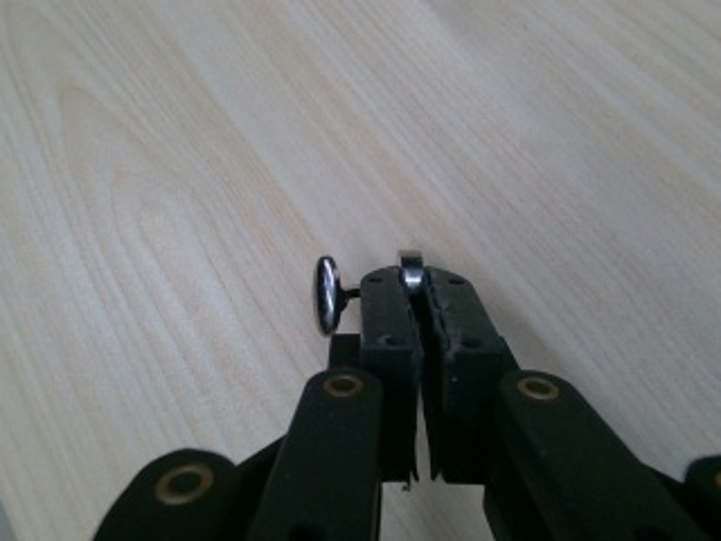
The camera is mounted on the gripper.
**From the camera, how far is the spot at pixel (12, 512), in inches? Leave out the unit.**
5

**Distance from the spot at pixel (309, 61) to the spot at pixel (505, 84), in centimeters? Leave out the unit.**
6

